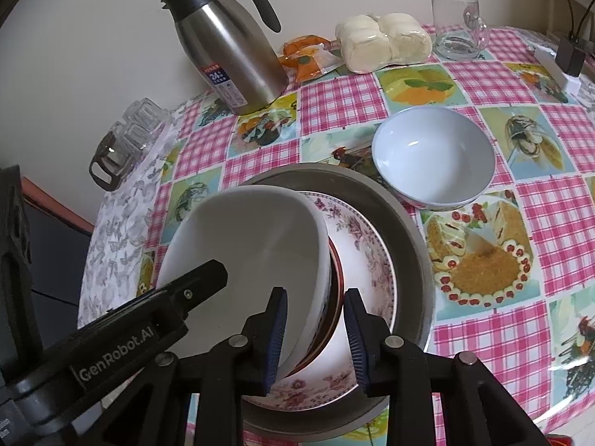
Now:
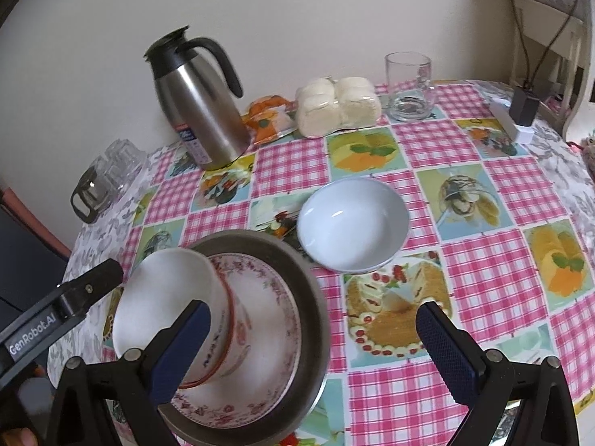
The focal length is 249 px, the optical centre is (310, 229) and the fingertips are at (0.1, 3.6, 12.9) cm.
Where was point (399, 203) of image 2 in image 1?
[479, 135]
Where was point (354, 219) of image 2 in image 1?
[431, 150]
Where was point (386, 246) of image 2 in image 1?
[466, 181]
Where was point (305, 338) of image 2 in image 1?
[403, 287]
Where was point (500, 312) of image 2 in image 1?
[573, 260]
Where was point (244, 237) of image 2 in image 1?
[310, 172]
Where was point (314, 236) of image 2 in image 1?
[391, 167]
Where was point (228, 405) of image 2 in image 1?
[298, 380]
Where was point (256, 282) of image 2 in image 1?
[328, 223]
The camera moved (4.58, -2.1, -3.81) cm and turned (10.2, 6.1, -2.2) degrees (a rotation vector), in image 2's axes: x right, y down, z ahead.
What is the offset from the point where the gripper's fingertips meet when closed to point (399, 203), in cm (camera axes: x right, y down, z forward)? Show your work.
Same point in image 1: (479, 135)
Lens distortion: too large to triangulate
Estimated depth: about 24.5 cm
Right of the camera: about 9.2 cm
Down from the camera: about -2.7 cm
From the fingertips = (right, down, depth) - fingertips = (9.2, -2.7, 24.5) - (0.1, 3.6, 12.9) = (9.1, -6.3, 11.6) cm
Between the fingers? no
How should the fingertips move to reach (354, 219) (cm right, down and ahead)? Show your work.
Same point in image 1: (431, 150)
Lens distortion: too large to triangulate
Estimated depth: about 28.3 cm
Right of the camera = (x - centre x) * depth / focal length = (354 - 310) * 28.3 / 249 = 5.0 cm
Down from the camera = (y - centre y) * depth / focal length = (219 - 229) * 28.3 / 249 = -1.1 cm
From the fingertips = (right, down, depth) - fingertips = (5.0, -1.1, 28.3) - (0.1, 3.6, 12.9) = (4.9, -4.7, 15.4) cm
Between the fingers? no
